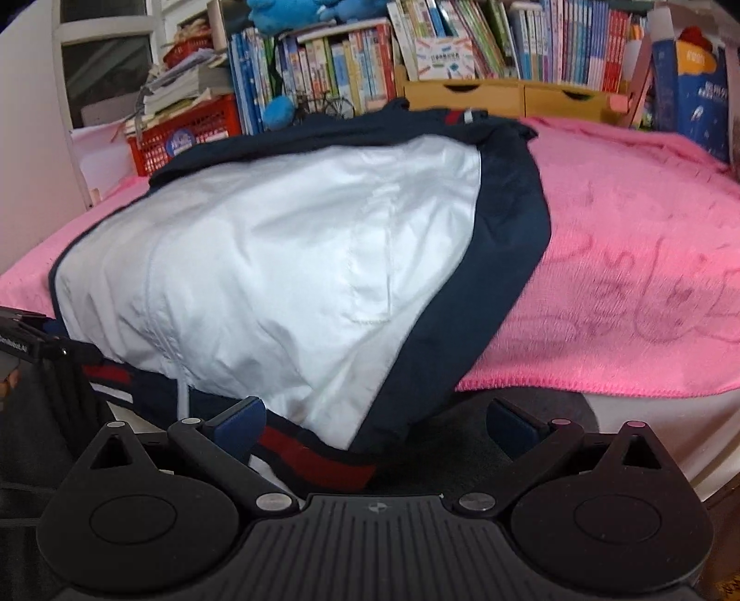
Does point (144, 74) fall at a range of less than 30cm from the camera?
No
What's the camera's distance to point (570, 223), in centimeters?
Approximately 14cm.
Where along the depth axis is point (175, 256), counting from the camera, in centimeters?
About 18cm from the camera.
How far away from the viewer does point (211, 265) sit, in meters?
Looks like 0.17m.
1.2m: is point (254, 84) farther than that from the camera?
No
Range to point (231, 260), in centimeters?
The depth is 16cm.
